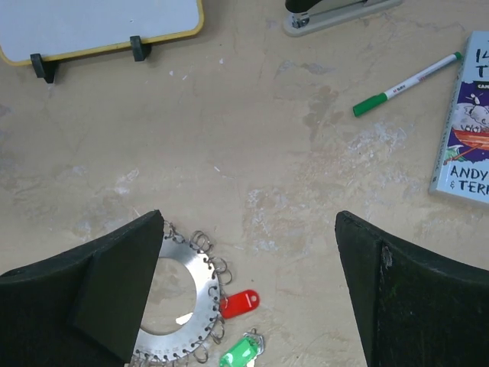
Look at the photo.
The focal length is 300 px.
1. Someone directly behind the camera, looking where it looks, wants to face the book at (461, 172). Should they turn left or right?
right
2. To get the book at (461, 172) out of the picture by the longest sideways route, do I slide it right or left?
left
